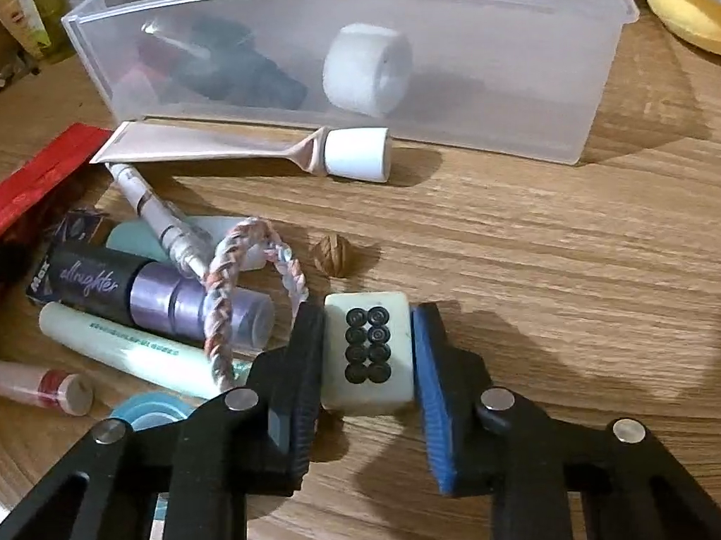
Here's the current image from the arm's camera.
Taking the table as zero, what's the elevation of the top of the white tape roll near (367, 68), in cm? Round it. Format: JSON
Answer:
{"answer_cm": 5}
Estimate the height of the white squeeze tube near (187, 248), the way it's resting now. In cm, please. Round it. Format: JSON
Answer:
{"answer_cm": 3}
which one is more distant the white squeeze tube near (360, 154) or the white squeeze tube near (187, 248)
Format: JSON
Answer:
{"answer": "white squeeze tube near (360, 154)"}
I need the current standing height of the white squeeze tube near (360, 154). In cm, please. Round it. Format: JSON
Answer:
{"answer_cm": 2}
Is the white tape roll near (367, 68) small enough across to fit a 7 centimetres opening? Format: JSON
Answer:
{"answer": true}
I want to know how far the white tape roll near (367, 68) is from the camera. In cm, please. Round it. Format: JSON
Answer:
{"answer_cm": 16}
